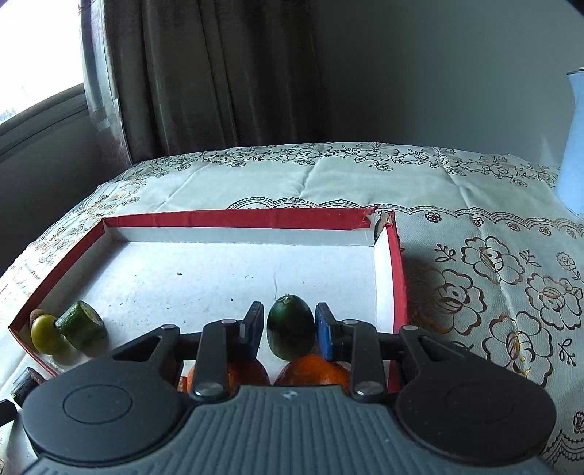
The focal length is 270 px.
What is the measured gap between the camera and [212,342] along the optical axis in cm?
8.0

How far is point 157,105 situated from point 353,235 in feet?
2.13

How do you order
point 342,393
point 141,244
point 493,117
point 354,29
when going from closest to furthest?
point 342,393
point 141,244
point 493,117
point 354,29

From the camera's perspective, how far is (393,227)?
7.61 inches

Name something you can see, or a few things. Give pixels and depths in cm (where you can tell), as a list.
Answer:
- yellow-green fruit [45, 333]
- dark green fruit [289, 327]: 12.7 cm
- red box [233, 218]: 24.6 cm

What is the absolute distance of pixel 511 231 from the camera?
8.77 inches

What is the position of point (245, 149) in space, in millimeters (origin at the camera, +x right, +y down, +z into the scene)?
(-86, -187, 520)

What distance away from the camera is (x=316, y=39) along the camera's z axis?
0.93 metres

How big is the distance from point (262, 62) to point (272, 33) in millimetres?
140

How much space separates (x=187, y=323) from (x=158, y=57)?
678mm

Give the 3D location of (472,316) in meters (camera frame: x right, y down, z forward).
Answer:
(0.131, 0.052, 0.158)

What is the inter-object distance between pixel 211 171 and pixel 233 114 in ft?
1.58

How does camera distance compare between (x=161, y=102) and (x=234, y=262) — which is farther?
(x=161, y=102)

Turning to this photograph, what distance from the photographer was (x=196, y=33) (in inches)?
23.23

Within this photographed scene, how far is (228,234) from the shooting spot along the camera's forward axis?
252mm

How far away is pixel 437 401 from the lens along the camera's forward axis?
47mm

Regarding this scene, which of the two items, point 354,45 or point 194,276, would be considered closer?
point 194,276

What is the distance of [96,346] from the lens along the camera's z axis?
0.553 feet
